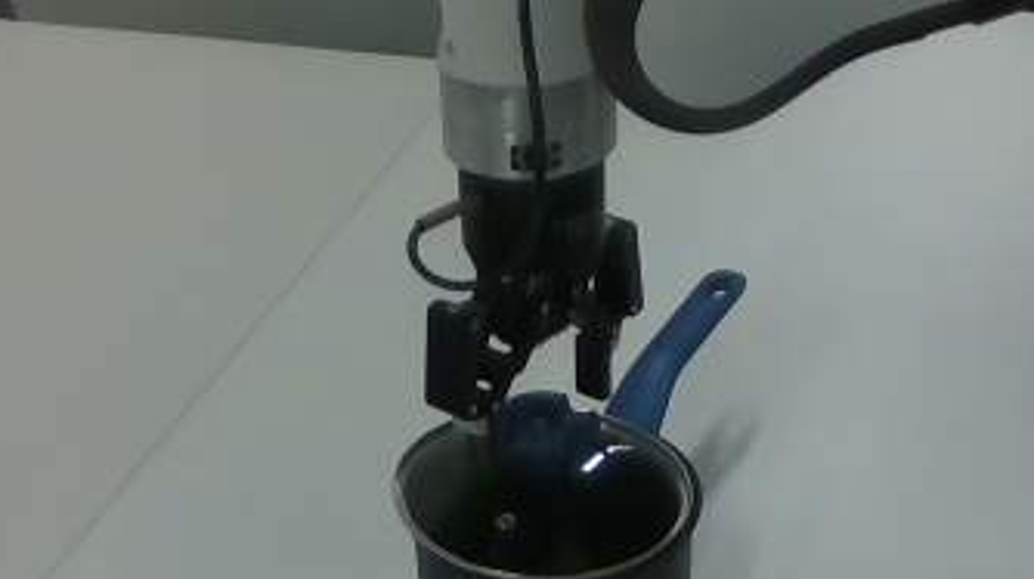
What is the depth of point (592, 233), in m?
0.943
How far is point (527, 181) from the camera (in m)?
0.935
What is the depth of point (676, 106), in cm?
79.3
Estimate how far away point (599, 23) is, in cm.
79.1
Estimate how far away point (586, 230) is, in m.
0.938
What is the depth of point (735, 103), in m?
0.787
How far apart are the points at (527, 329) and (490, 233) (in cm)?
5.7
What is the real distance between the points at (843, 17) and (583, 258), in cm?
21.3
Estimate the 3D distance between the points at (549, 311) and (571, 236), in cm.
5.0
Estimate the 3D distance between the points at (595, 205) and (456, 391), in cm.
11.6
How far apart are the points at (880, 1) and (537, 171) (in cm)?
19.5
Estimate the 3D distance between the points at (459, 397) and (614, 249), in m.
0.133
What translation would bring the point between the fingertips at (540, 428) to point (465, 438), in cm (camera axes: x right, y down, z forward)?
-4.2, 0.6, -4.4
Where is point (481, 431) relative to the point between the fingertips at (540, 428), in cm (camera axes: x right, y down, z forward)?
-3.4, 0.3, -5.0
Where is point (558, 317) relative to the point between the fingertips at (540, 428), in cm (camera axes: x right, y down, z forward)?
0.7, -5.7, -4.3
